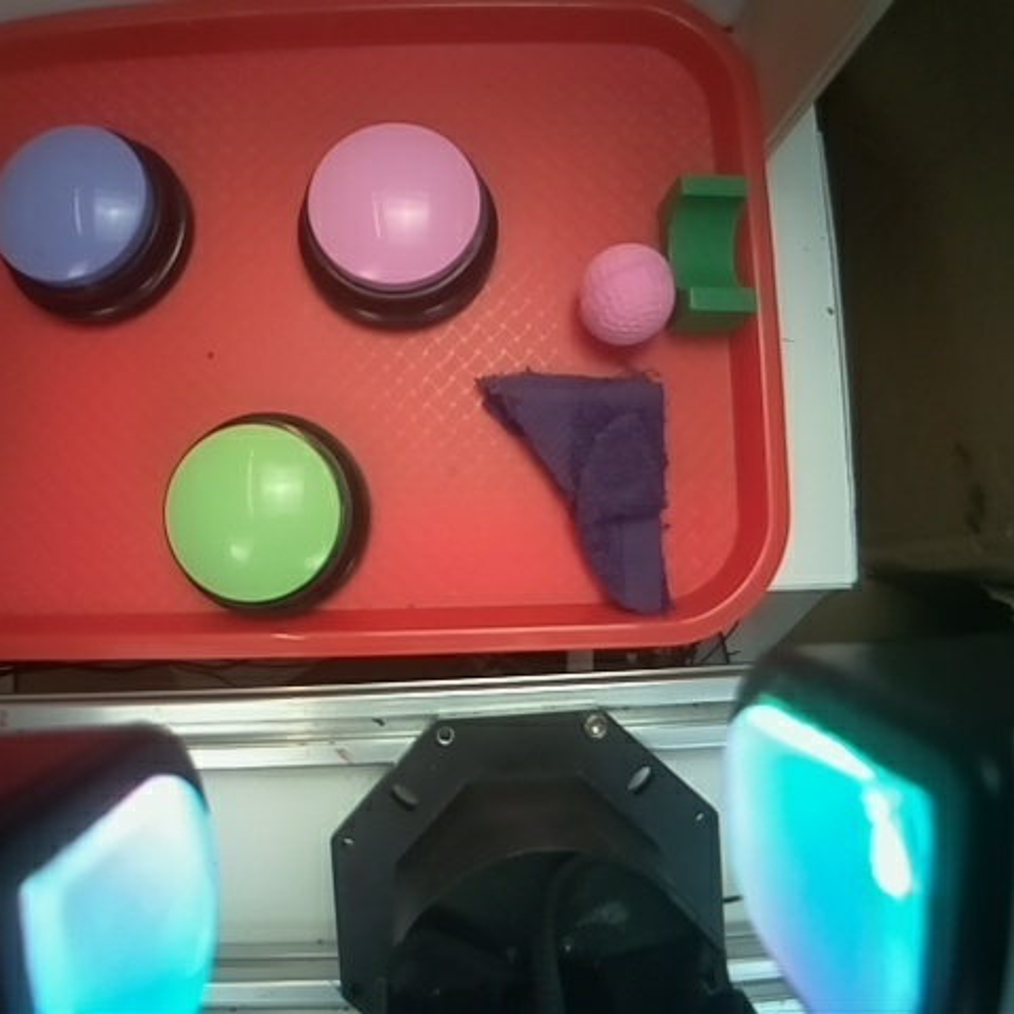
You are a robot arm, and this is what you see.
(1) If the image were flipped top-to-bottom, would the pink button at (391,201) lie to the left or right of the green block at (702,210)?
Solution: Left
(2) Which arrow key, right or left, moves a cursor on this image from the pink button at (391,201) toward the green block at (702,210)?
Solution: Right
